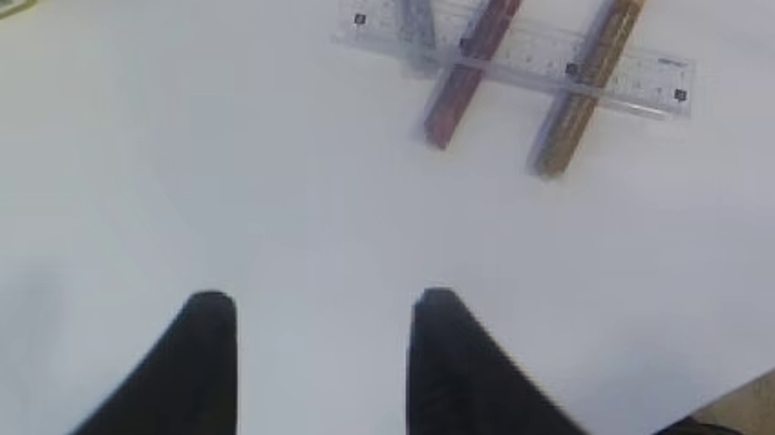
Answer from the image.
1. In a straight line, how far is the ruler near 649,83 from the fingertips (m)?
0.342 meters
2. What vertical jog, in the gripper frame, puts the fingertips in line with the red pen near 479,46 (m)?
0.049 meters down
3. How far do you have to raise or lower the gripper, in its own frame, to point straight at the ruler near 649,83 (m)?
0.064 meters down
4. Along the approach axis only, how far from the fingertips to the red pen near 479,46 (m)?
0.307 meters
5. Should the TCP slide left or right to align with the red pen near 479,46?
right
